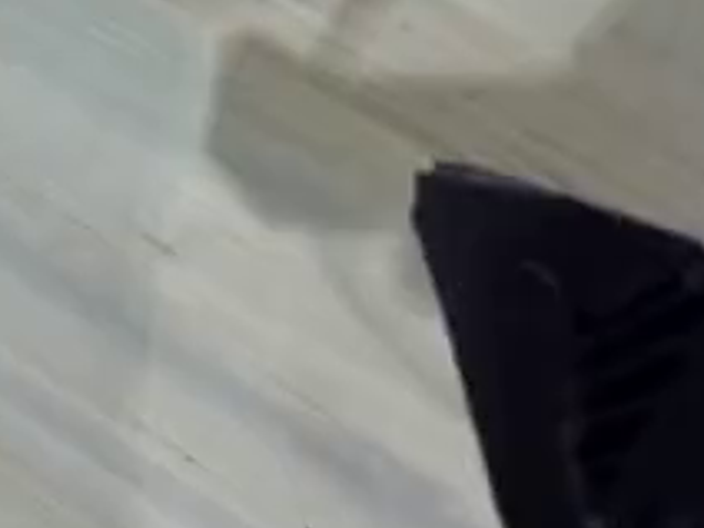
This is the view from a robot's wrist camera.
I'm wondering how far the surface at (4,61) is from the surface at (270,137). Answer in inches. Approximately 3.8 in
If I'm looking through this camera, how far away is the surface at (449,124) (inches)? Approximately 15.0 in
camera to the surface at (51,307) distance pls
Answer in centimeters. Approximately 42.3 cm
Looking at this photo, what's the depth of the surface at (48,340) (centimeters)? Approximately 42.7 cm
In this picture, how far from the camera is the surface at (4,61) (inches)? Approximately 15.7 in
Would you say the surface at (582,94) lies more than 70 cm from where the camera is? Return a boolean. False
